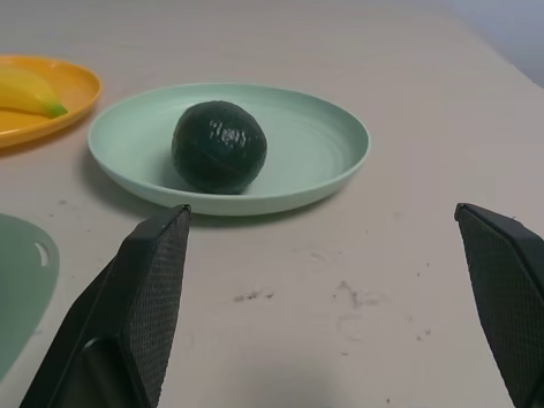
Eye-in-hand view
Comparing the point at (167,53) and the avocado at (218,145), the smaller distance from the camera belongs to the avocado at (218,145).
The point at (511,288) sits 9.5 centimetres from the camera.
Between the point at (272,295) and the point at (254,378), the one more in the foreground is the point at (254,378).
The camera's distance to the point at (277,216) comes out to 26.6 centimetres.
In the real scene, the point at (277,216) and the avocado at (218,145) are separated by 5.4 centimetres, point to point.
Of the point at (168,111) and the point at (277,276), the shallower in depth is the point at (277,276).
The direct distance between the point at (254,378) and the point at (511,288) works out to 10.9 centimetres.
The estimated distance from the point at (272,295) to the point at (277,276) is 1.3 centimetres.
